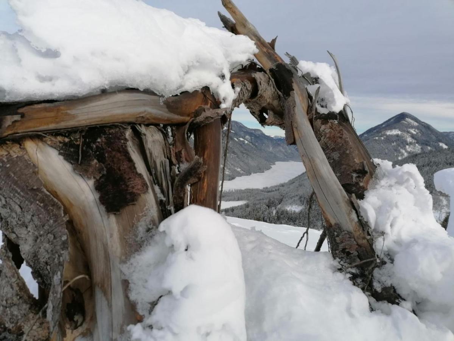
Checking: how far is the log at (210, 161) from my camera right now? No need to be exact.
Around 1.9 metres.

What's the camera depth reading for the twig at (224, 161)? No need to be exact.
Around 2.1 metres.

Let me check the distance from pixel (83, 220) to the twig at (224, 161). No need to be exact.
Around 0.8 metres.

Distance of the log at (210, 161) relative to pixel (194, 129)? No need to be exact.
Around 0.2 metres.

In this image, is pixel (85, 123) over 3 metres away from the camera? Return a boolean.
False

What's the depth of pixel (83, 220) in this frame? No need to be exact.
Around 1.7 metres.

